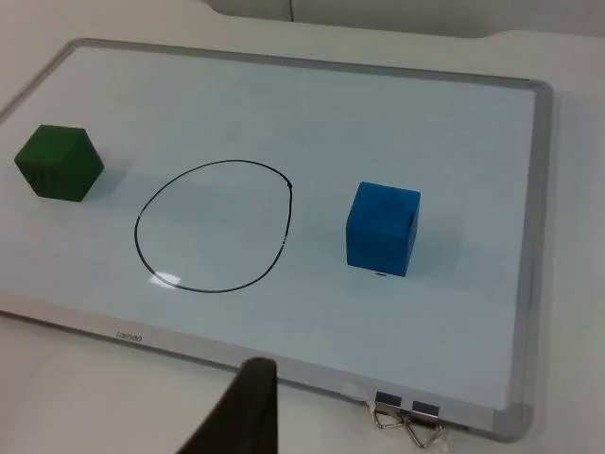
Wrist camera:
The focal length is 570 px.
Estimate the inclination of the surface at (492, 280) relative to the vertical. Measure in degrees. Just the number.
90
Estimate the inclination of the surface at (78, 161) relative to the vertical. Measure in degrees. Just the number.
1
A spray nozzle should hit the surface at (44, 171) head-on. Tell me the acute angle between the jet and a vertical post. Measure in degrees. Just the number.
88
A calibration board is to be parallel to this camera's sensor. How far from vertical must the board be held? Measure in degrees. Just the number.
48
